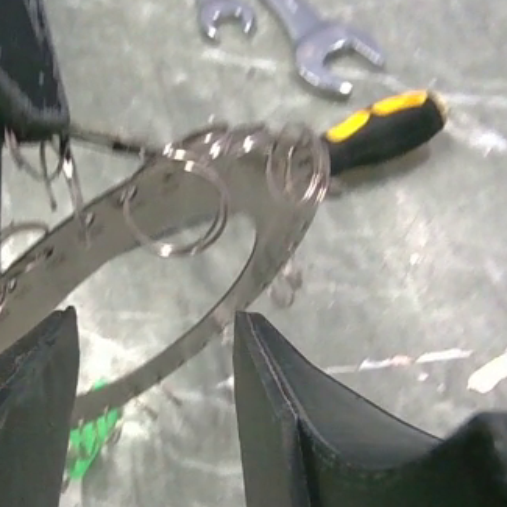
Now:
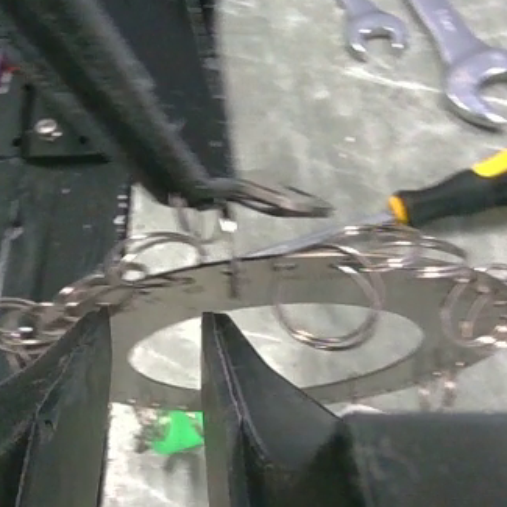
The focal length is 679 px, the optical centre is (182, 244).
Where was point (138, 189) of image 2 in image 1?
[5, 185]
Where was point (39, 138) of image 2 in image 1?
out of view
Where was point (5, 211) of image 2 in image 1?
out of view
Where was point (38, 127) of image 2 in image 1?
out of view
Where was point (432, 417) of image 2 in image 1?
on the gripper
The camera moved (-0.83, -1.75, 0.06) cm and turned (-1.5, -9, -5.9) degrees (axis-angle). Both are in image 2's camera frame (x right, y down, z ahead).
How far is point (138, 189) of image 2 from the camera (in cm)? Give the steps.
Same point in image 1: (5, 185)
Lens distortion: small
Corrected for the turn = (5, 185) rotated by (1.5, 9, 5.9) degrees = (122, 157)
Parallax in y = 157 - 189 = -32 px
Pixels from centre = 157 - 244 = -87 px
Depth = (focal length · move down - pixels from centre · move ahead) / parallax = (679 · (-1.75) - (-87) · 0.06) / (-32) = (-1188.25 - (-5.22)) / (-32) = -1183.03 / (-32) = 37.0 cm
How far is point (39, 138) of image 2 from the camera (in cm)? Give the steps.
Same point in image 1: out of view, so can't triangulate
Depth by eye ≈ 38.6 cm
